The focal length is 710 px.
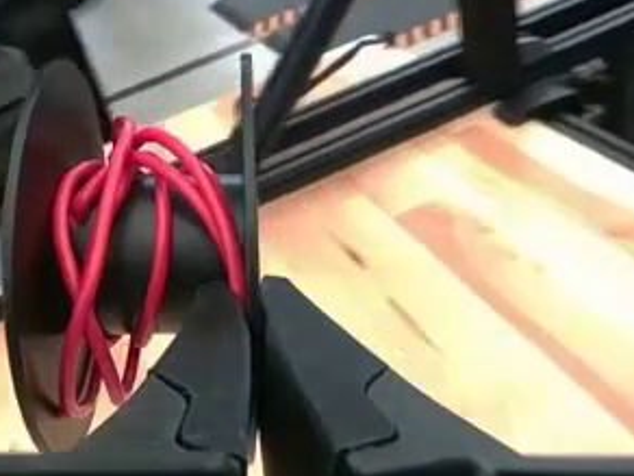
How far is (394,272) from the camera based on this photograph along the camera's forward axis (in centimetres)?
44.0

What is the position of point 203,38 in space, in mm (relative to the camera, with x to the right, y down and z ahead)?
(-436, -761, 2611)

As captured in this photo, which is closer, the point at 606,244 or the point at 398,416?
the point at 398,416

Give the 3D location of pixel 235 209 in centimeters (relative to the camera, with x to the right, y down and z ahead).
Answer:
(-1.3, -0.5, 11.3)

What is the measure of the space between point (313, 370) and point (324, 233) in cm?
40.3

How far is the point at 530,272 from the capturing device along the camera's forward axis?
0.423m

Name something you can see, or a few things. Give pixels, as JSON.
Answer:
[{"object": "red cord", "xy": [133, 235]}]

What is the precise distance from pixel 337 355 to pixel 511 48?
500 millimetres

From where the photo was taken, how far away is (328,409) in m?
0.069

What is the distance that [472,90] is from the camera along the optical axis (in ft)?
1.809

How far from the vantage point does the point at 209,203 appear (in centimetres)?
10.6

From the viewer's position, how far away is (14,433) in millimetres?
387

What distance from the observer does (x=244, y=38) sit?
8.214 feet

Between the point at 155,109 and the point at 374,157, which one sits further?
the point at 155,109

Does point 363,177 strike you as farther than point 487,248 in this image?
Yes

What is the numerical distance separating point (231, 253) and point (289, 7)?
8.756 feet

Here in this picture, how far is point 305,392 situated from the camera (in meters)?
0.073

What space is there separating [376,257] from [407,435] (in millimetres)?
389
